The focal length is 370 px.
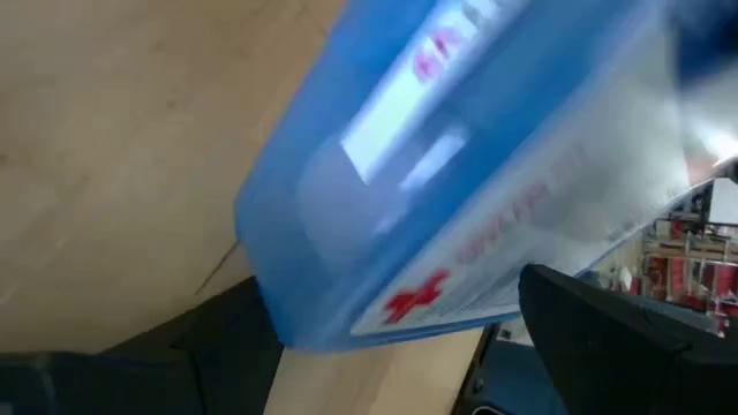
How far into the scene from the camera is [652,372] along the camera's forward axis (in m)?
0.061

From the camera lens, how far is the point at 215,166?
0.253 ft

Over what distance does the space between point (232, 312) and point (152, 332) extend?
1.4cm

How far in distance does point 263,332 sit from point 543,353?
68mm

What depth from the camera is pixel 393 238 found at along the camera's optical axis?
0.066m

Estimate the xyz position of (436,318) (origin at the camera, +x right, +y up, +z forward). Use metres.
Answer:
(0.017, -0.028, 0.098)

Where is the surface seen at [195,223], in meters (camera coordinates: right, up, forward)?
(-0.036, -0.002, 0.076)

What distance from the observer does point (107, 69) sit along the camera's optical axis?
0.206 ft

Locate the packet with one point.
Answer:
[462, 150]

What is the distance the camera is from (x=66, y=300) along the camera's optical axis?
62mm

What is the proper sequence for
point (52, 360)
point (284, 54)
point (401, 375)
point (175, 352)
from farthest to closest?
point (401, 375) > point (284, 54) > point (175, 352) > point (52, 360)

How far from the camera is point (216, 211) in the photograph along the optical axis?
0.078 metres

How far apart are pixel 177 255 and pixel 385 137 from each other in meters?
0.048

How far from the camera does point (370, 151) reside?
0.204ft

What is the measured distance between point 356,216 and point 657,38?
5.9 cm

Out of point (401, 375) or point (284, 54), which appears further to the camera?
point (401, 375)

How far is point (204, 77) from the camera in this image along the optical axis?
74mm

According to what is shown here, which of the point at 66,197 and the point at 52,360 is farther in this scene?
the point at 66,197
